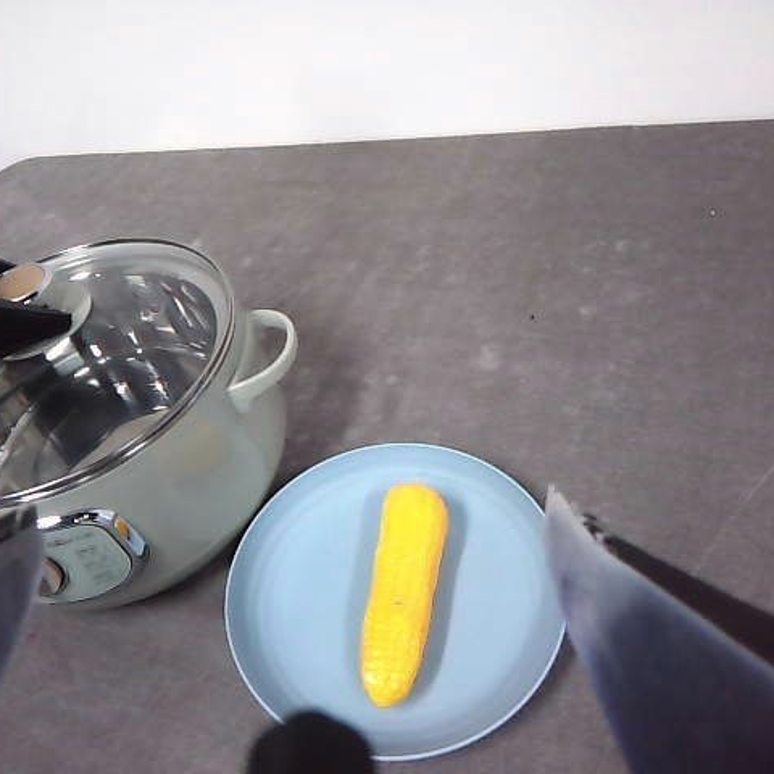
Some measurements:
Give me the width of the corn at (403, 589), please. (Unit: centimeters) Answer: The corn at (403, 589) is approximately 3.6 centimeters in width.
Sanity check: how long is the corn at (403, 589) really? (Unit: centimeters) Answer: The overall length of the corn at (403, 589) works out to 12.8 centimeters.
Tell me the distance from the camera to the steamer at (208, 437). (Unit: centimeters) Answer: In camera coordinates, the steamer at (208, 437) has a depth of 42.1 centimeters.
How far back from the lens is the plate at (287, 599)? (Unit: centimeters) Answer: The depth at the plate at (287, 599) is 45.0 centimeters.
